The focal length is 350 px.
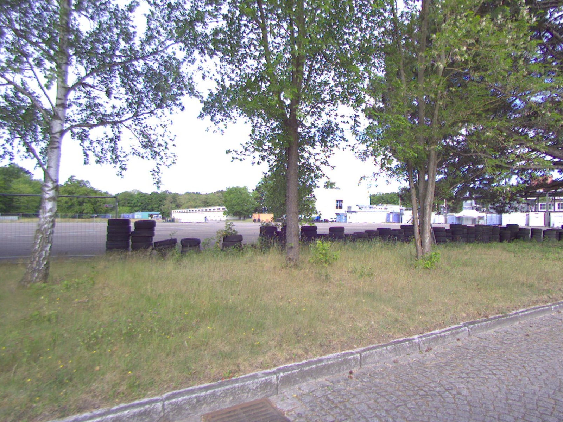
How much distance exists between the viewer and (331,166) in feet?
30.6

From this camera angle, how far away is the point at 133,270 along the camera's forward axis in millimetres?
6478

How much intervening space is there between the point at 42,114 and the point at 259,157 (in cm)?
414

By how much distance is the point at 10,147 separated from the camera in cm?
758

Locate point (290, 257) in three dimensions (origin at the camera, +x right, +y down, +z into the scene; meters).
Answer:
(0.20, 1.00, 7.72)

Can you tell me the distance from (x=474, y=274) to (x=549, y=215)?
78389 mm

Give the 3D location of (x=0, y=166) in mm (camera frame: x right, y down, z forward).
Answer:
(-5523, -838, 7165)

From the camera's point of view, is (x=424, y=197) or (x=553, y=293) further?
(x=424, y=197)

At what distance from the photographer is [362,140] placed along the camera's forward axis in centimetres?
693

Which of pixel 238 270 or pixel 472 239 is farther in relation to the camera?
pixel 472 239

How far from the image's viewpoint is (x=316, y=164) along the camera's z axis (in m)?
9.11

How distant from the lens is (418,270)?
24.3ft

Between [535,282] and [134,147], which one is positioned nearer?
[535,282]

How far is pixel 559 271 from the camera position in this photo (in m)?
7.53

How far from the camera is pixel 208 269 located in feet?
24.6

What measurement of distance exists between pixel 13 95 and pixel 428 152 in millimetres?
8872

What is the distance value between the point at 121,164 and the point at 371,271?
6459mm

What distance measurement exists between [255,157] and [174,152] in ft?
6.69

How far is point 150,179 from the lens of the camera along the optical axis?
27.0ft

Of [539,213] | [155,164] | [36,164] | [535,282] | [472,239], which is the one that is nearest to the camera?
[36,164]

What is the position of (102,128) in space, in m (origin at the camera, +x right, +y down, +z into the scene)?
(-4.04, -1.79, 8.08)

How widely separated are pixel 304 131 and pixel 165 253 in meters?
4.98

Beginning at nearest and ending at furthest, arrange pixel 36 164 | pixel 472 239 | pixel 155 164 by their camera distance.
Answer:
pixel 36 164, pixel 155 164, pixel 472 239
